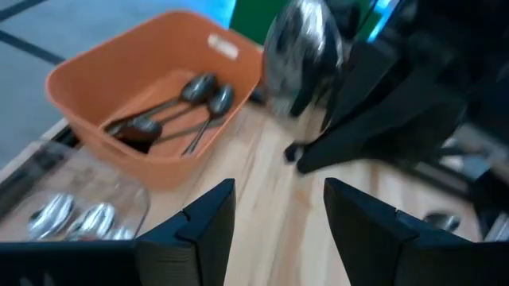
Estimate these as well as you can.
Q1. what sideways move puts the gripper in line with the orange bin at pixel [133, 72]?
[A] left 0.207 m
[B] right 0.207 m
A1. [A] left 0.207 m

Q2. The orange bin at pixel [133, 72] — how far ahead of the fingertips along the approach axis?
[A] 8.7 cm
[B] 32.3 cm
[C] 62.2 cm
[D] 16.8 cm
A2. [B] 32.3 cm

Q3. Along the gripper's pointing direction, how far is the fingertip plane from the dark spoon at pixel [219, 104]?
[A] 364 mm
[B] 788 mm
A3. [A] 364 mm

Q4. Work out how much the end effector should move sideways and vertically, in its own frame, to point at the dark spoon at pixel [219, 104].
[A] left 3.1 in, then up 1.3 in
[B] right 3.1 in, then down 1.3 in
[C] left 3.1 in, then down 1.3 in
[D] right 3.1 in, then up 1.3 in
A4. [C] left 3.1 in, then down 1.3 in

